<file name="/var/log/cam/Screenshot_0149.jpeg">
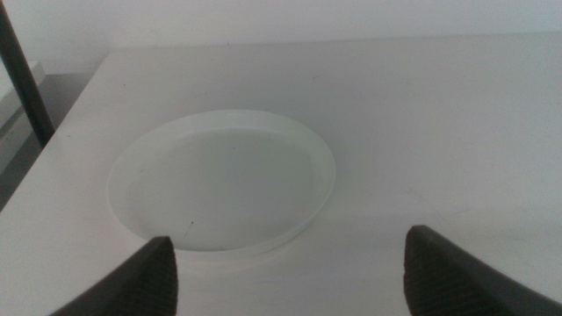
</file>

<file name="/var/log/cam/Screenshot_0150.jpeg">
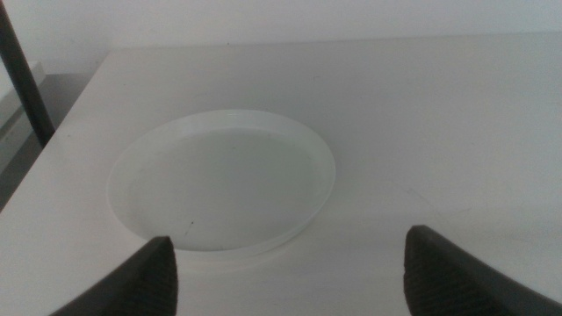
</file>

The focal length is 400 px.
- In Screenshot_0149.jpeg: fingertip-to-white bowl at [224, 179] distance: 23.4 centimeters
